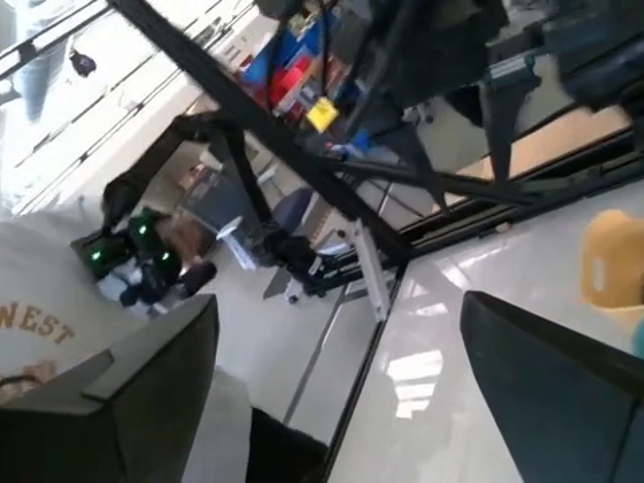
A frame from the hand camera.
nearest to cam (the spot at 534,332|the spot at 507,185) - the spot at 534,332
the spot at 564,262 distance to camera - 45 centimeters
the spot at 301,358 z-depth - 275 centimeters
